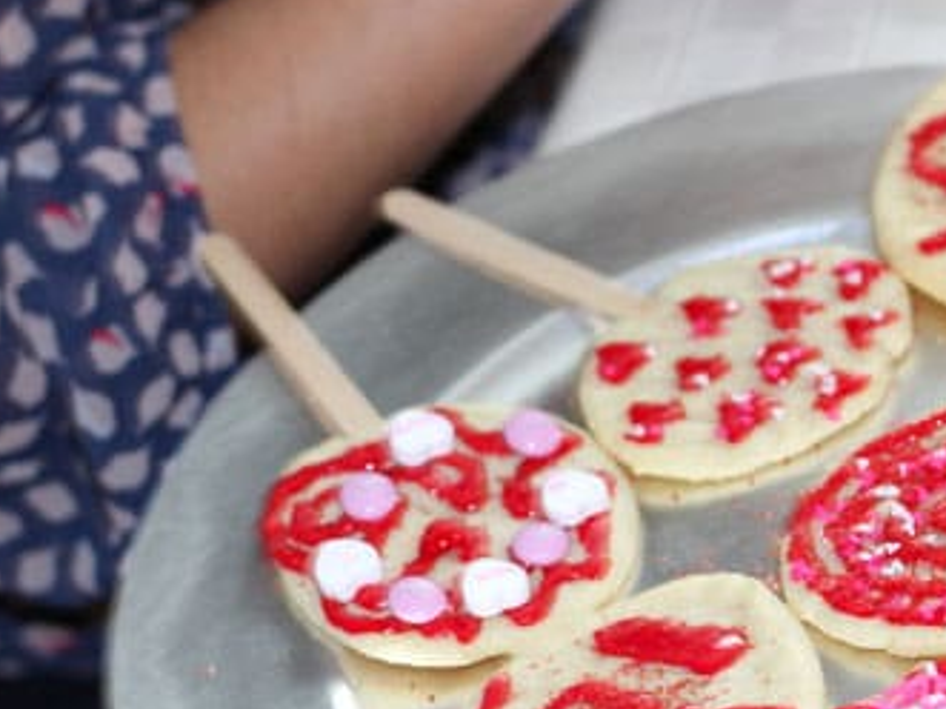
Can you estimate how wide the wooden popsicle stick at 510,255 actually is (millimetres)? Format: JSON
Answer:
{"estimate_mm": 11}
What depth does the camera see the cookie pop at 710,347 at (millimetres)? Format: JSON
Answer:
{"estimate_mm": 722}
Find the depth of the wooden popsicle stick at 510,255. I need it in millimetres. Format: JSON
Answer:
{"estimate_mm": 746}
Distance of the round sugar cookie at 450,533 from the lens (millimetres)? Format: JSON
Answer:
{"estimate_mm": 694}
